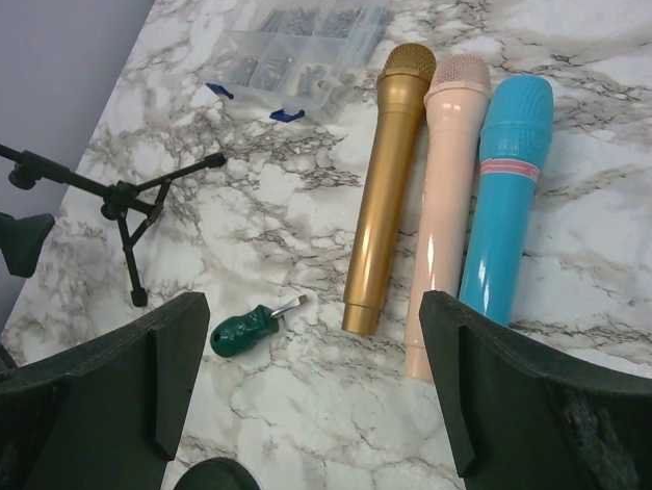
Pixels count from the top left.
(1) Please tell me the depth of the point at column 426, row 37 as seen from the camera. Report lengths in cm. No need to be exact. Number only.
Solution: 37
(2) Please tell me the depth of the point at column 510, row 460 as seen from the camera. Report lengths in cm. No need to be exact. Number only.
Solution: 8
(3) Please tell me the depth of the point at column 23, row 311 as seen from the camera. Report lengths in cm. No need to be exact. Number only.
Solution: 64
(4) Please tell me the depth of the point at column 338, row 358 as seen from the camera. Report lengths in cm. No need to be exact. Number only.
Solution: 33
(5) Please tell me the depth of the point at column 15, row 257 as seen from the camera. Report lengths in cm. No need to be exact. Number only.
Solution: 43
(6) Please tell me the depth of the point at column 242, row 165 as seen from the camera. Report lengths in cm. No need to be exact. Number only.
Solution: 45
